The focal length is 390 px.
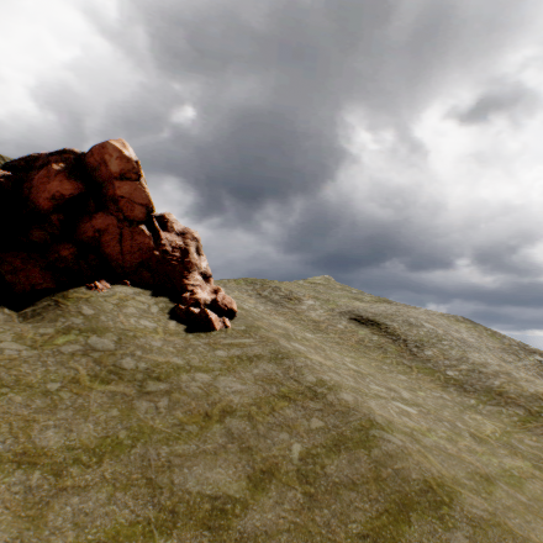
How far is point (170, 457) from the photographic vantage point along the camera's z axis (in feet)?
40.5

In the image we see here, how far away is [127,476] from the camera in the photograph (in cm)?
1144

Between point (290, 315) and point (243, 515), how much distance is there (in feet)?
101

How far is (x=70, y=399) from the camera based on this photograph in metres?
13.9

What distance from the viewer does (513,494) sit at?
14.2m

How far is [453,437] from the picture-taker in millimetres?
18155

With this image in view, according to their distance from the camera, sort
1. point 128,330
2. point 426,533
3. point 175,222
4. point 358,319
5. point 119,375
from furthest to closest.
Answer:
point 358,319
point 175,222
point 128,330
point 119,375
point 426,533

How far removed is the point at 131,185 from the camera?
2348cm

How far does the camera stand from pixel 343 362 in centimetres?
2349

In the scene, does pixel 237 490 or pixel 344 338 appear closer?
pixel 237 490

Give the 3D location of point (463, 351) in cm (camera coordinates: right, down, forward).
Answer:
(1874, 789, 3613)

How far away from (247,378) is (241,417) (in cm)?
266

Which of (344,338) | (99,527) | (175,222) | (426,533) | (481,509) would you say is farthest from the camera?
(344,338)

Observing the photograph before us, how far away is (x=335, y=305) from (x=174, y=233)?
27.3 m

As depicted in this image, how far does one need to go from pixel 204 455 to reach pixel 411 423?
984cm

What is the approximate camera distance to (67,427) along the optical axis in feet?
41.6

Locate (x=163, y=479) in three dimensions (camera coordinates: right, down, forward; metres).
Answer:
(-3.04, 6.04, 11.53)

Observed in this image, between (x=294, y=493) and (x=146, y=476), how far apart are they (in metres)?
4.33

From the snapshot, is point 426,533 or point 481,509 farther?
point 481,509

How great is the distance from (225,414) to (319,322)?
1055 inches

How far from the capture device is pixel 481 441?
778 inches

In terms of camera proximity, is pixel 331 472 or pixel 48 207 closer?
pixel 331 472

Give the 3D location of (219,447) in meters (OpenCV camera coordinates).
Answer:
(-1.67, 5.87, 13.07)
